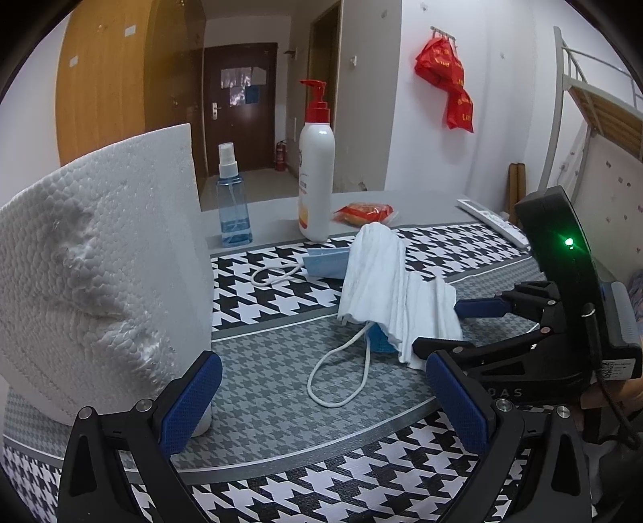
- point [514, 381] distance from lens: 0.09 metres.
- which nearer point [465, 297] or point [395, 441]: Point [395, 441].
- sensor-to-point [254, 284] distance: 0.24 metres.
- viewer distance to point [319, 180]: 0.26 metres.
